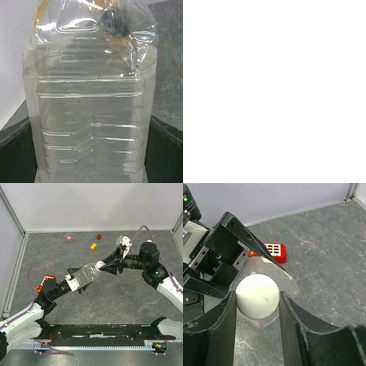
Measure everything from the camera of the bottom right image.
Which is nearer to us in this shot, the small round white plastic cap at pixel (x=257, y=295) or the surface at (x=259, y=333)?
The small round white plastic cap at pixel (x=257, y=295)

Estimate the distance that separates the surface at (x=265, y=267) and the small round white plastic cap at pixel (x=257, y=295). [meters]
0.081 m

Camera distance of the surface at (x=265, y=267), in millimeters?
209 mm

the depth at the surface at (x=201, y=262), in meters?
0.253 m

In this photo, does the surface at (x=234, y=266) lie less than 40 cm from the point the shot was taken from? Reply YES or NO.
YES

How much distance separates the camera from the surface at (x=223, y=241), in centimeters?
24.7 cm

